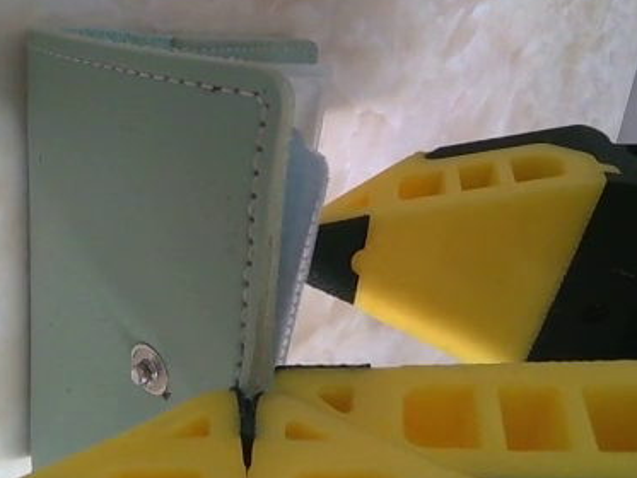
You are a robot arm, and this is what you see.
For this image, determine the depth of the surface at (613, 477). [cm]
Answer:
About 8.3 centimeters.
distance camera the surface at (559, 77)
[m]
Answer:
About 0.384 meters.
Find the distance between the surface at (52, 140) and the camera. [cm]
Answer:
About 11.8 centimeters.
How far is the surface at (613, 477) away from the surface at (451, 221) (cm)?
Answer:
About 6.7 centimeters.
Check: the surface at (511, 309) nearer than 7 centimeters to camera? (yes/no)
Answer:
No.
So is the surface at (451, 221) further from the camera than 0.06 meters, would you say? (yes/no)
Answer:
Yes.
